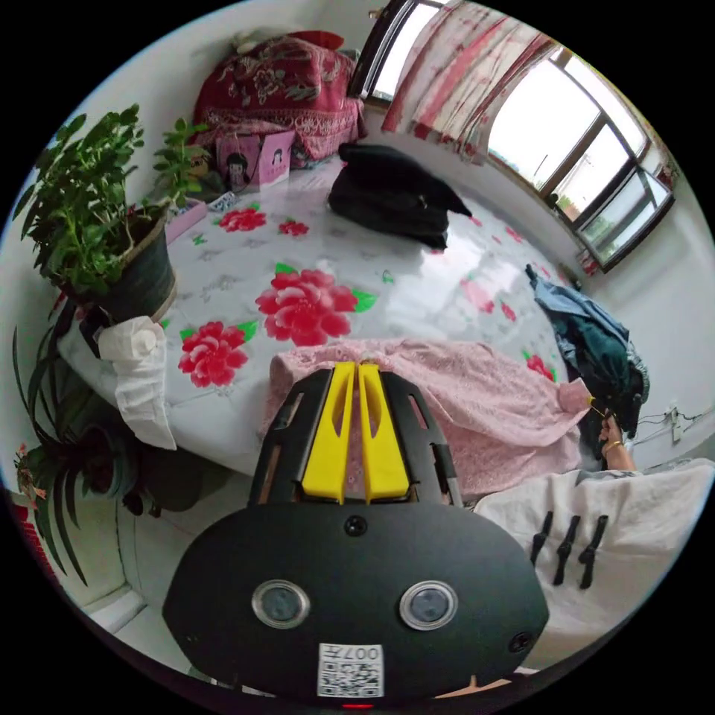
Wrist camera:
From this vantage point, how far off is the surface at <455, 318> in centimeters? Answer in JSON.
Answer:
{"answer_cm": 54.3}
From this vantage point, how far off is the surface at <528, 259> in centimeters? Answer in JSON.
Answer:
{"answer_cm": 108.0}
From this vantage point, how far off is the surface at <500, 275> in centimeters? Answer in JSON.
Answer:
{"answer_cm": 77.2}
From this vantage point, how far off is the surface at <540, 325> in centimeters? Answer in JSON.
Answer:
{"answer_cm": 72.8}
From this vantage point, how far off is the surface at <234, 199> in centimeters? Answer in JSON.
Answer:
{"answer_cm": 50.2}
